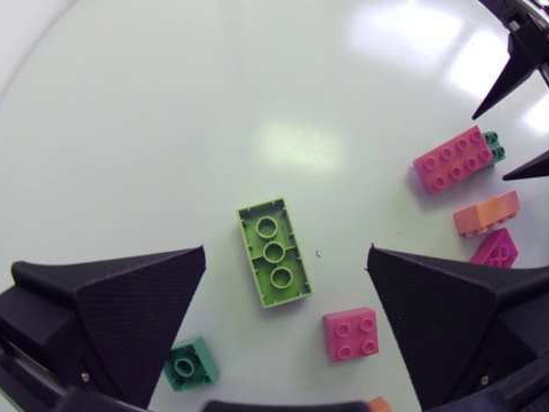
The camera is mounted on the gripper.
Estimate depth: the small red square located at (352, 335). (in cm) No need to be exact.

Approx. 14 cm.

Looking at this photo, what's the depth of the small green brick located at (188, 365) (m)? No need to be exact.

Approx. 0.15 m.

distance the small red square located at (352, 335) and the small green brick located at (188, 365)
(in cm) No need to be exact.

Approx. 11 cm.

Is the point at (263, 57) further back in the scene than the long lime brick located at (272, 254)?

Yes.

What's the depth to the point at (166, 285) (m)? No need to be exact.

Approx. 0.08 m.

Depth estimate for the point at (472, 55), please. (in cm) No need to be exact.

Approx. 23 cm.

